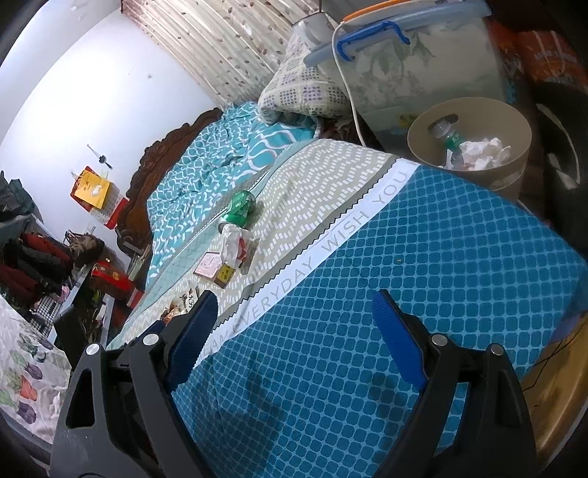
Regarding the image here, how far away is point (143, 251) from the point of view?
1.87 meters

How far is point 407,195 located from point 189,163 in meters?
2.04

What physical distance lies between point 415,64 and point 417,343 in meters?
0.46

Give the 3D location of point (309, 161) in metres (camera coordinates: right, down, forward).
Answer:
(0.032, -0.155, 0.454)

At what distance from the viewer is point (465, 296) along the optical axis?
133mm

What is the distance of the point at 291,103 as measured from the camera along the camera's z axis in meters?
0.57

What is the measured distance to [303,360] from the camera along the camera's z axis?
7.57 inches

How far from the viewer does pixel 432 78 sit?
285mm

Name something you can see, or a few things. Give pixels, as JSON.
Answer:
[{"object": "tan waste bin", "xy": [474, 110]}]

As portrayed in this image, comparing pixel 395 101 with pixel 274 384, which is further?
pixel 395 101

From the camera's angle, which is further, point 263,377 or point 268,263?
point 268,263

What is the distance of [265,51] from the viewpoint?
116.4 centimetres

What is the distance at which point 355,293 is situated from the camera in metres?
0.21

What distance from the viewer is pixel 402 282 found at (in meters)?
0.18

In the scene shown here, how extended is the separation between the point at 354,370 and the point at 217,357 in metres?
0.20

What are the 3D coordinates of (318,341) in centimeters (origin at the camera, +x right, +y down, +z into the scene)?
(2.3, 9.9, 19.7)

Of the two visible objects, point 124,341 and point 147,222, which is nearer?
point 124,341

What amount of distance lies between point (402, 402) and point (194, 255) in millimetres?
592
